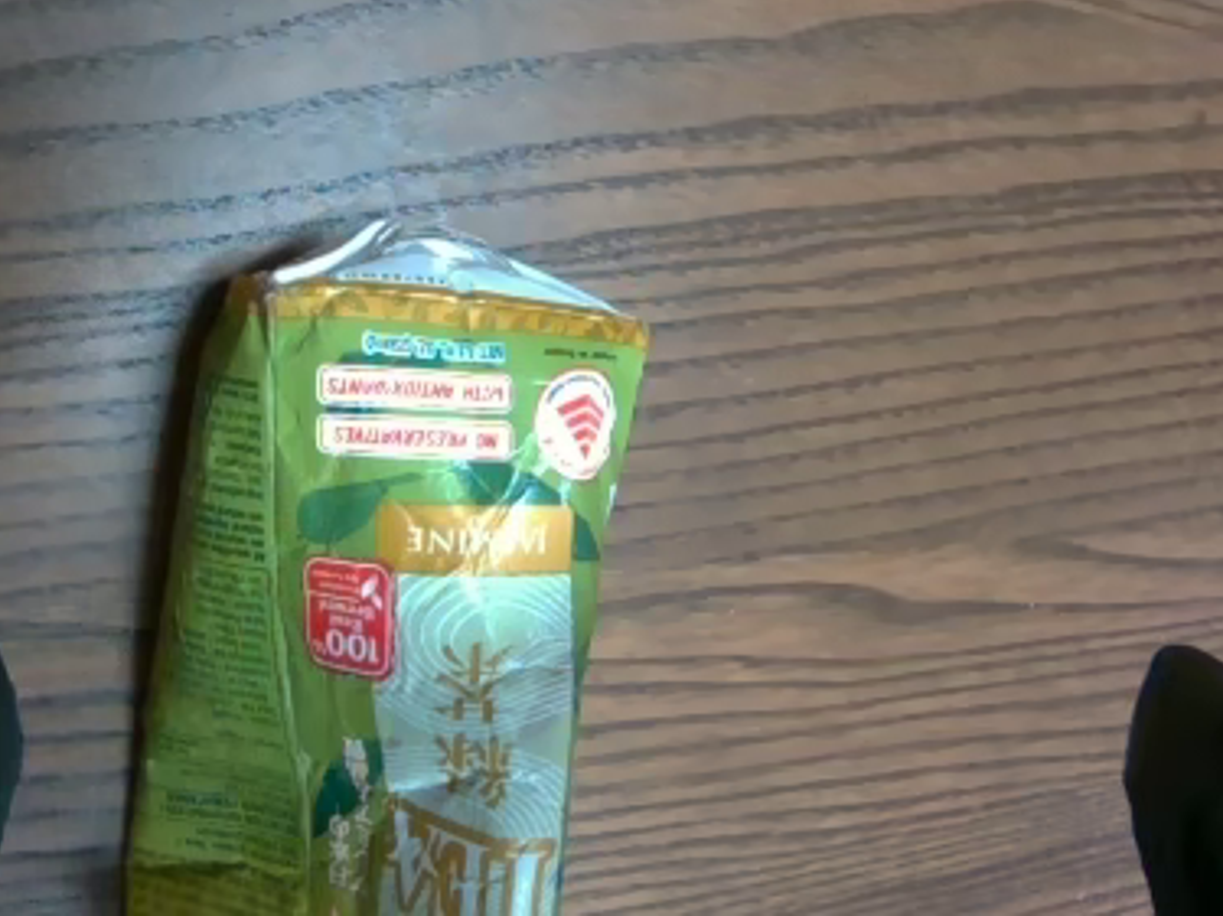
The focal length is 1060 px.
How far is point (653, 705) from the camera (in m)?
0.20
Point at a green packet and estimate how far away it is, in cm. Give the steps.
Location: (415, 396)
Endpoints: (174, 554), (590, 620)
Span in the image = sqrt((590 - 174)**2 + (620 - 554)**2) = 421 px
Real span ~ 5.6 cm
Depth = focal length * real span / span in the image = 1060 * 5.6 / 421 = 14.1 cm
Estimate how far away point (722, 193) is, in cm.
20.2
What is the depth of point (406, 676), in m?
0.13
